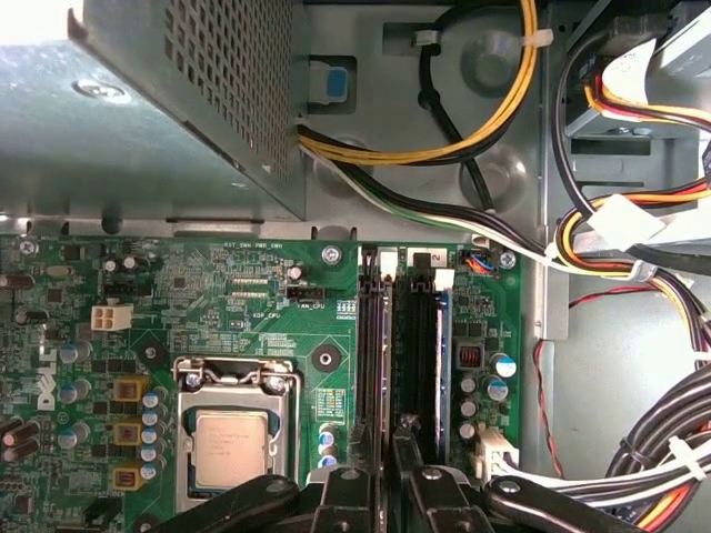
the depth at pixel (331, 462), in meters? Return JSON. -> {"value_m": 0.177}
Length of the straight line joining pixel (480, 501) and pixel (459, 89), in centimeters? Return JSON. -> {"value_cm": 16.4}
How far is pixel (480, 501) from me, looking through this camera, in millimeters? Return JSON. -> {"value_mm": 100}
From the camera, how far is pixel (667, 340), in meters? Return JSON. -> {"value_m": 0.192}
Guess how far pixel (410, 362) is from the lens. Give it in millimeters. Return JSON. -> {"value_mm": 172}
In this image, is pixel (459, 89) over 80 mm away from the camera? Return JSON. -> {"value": true}
